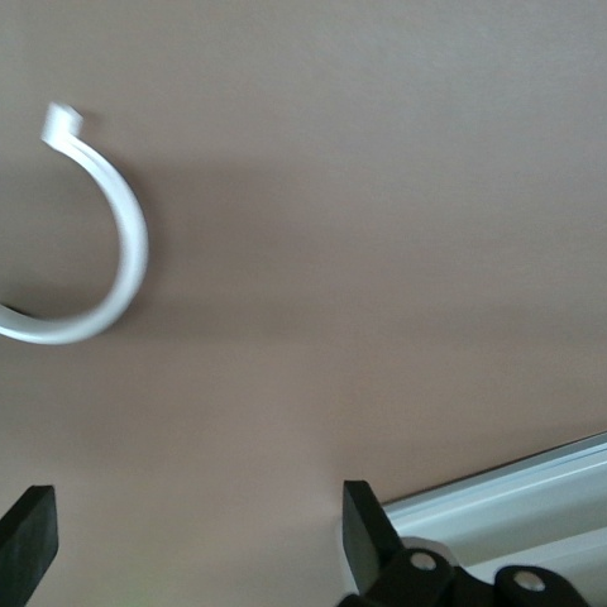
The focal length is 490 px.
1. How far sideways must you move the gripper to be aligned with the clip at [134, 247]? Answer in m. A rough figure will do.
0.06 metres to the left
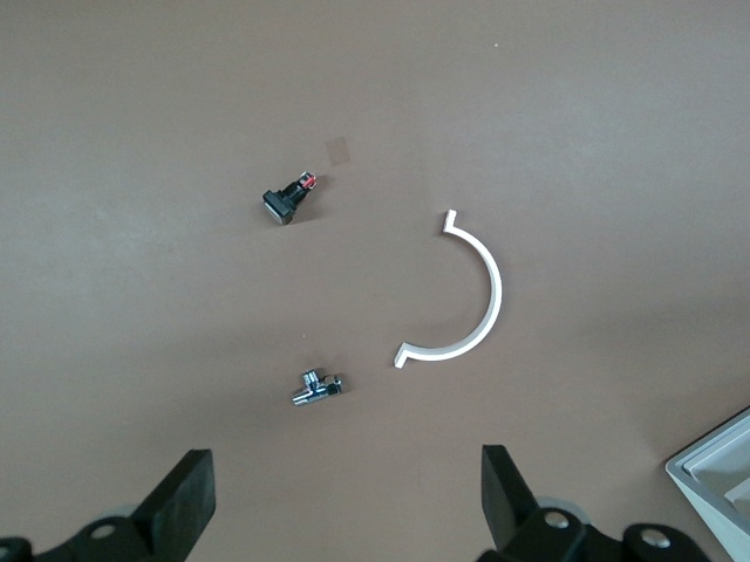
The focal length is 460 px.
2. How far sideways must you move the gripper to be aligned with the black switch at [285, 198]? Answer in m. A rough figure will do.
0.09 metres to the left
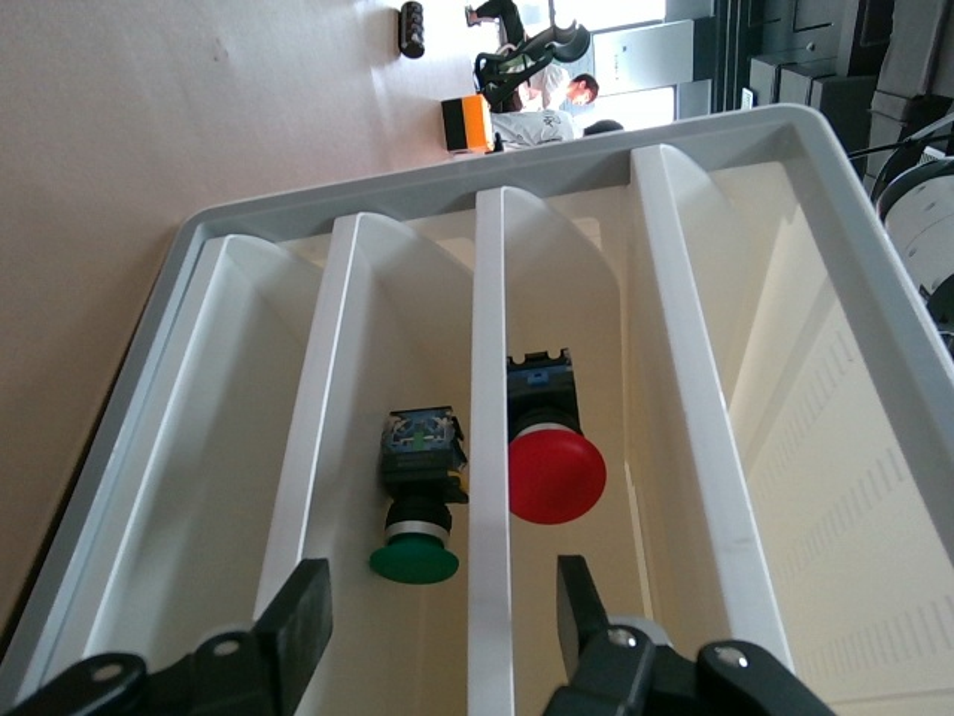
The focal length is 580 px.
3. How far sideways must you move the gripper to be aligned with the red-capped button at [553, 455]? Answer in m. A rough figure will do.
0.03 metres to the right
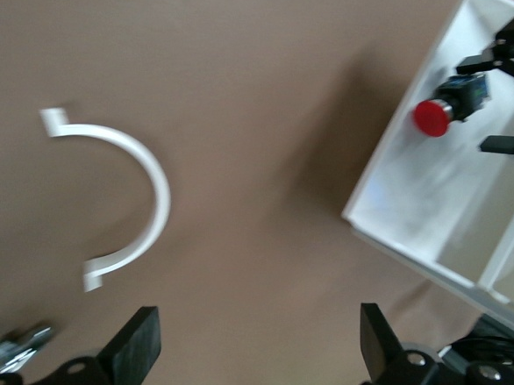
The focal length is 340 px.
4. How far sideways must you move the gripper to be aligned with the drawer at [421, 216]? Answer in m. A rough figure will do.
0.19 metres to the right
